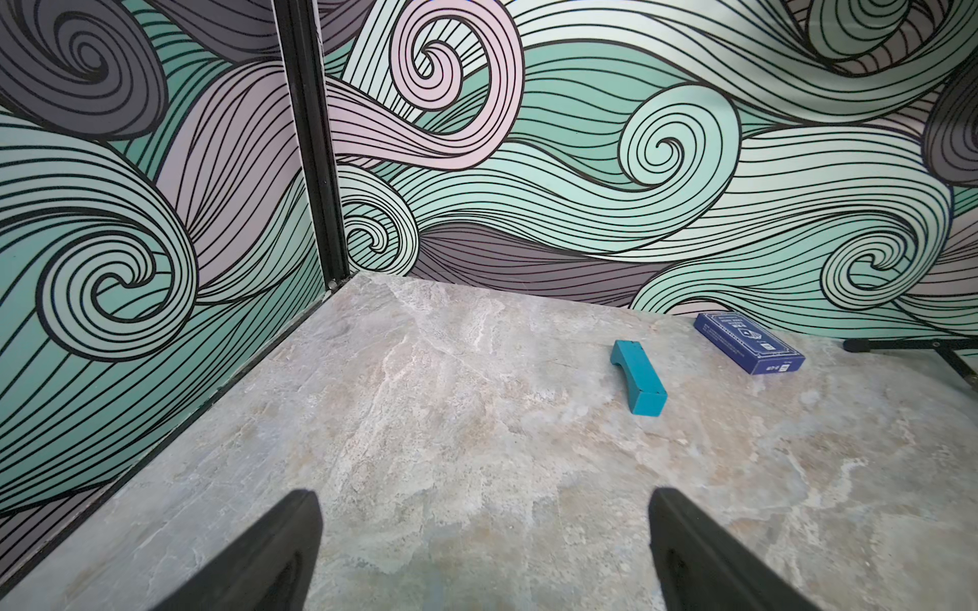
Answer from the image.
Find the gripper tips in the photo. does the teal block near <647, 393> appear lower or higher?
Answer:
In the photo, the teal block near <647, 393> appears higher than the gripper tips.
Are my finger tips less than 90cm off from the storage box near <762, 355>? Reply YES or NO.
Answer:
YES
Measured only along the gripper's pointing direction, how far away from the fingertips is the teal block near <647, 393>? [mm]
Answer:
About 171mm, forward only.
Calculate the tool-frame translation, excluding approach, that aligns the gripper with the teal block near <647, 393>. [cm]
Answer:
You'd move 14.1cm right and 10.3cm down.
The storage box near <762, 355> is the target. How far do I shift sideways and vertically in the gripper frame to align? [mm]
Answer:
You'd move 293mm right and 111mm down.
